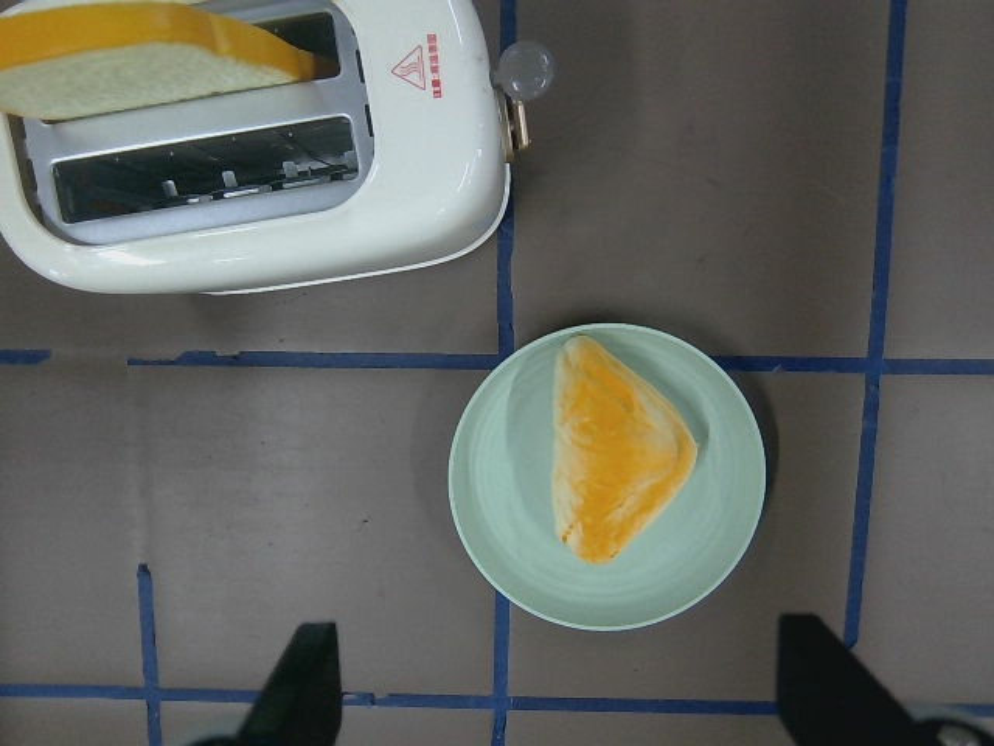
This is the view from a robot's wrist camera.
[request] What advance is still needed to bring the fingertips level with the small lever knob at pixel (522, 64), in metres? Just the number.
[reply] 0.159
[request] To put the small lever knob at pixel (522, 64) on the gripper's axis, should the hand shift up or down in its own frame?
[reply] up
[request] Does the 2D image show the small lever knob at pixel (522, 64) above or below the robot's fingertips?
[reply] above
